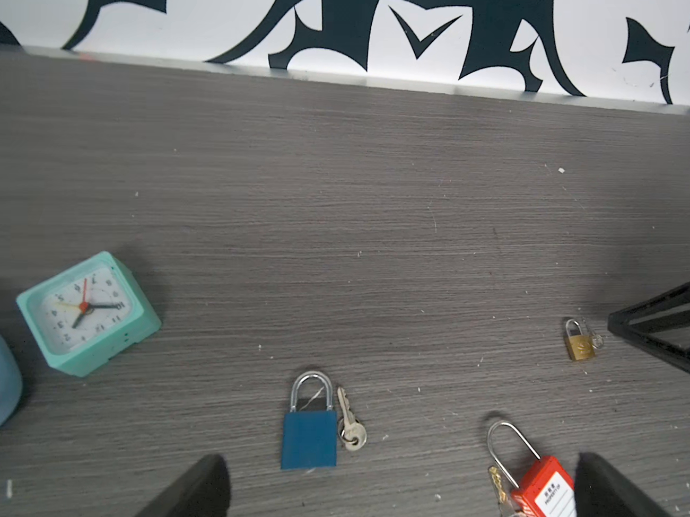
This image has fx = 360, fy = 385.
Swinging the camera right or left: which one points it more at the teal clock at pixel x=87, y=314?
left
In the camera image, which one lacks the other on its right side: the teal clock at pixel x=87, y=314 or the blue padlock at pixel x=310, y=438?
the blue padlock
